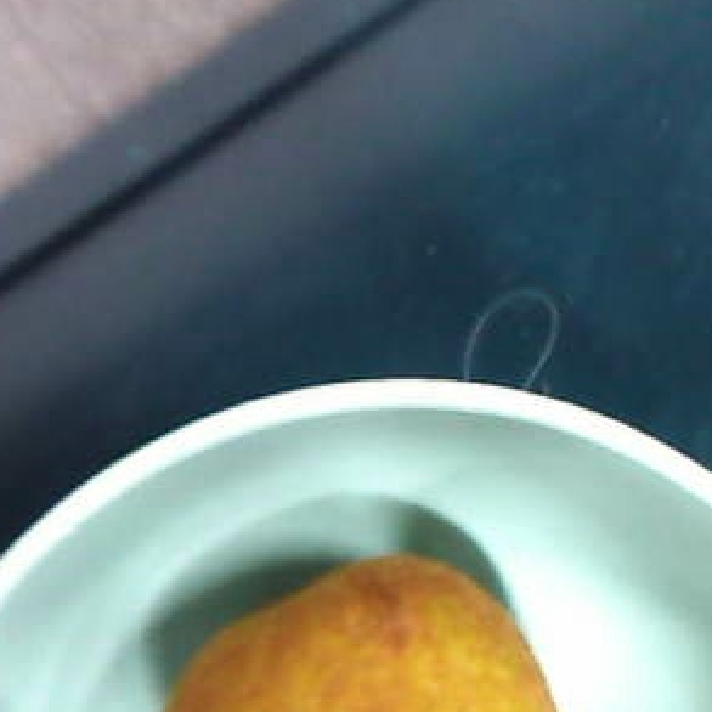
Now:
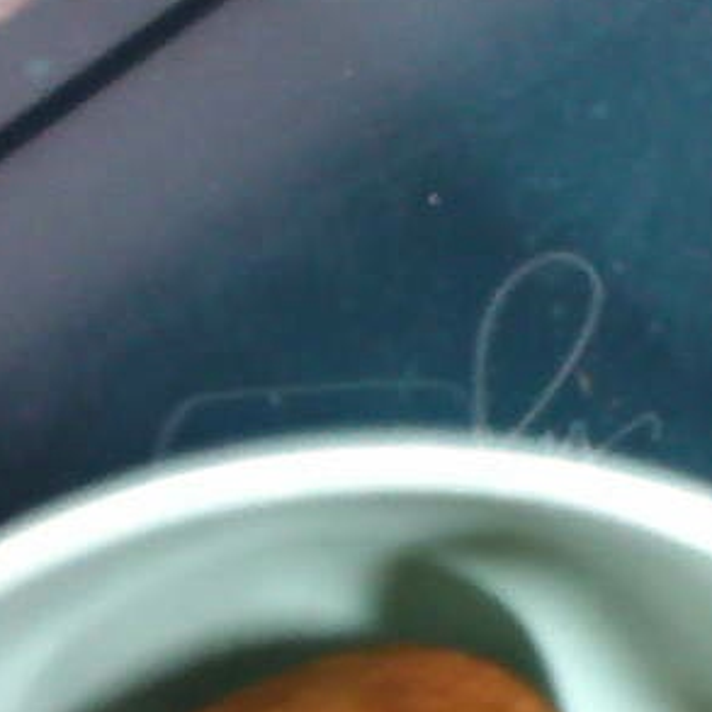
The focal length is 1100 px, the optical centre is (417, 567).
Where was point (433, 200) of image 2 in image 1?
[430, 250]
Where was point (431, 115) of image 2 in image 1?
[429, 187]
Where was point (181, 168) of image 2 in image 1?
[241, 226]
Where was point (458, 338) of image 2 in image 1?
[449, 353]
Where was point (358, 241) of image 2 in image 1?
[373, 280]
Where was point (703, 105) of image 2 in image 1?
[634, 180]
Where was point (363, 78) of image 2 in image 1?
[378, 160]
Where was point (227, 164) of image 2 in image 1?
[275, 223]
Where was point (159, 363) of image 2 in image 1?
[222, 371]
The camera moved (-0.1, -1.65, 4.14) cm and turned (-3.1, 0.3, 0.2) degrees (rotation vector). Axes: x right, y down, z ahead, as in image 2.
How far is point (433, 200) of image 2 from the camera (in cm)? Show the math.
Same point in image 1: (430, 250)
Lens distortion: small
With the camera's turn undone = (430, 250) rotated by (3.1, -0.3, -0.2) degrees = (423, 184)
Disparity in y = 184 − 200 = -16 px
Pixels from centre = 184 − 567 = -383 px
Depth = (focal length × move down − pixels from centre × move ahead) ÷ disparity = (1100 × (-1.65) − (-383) × 4.14) ÷ (-16) = (-1815 − (-1585.62)) ÷ (-16) = -229.38 ÷ (-16) = 14.3 cm
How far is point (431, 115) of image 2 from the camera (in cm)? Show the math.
Same point in image 1: (429, 187)
Lens distortion: small
With the camera's turn undone = (429, 187) rotated by (3.1, -0.3, -0.2) degrees = (422, 119)
Disparity in x = 422 − 431 = -9 px, too small to triangulate
Estimated depth ≈ 13.7 cm
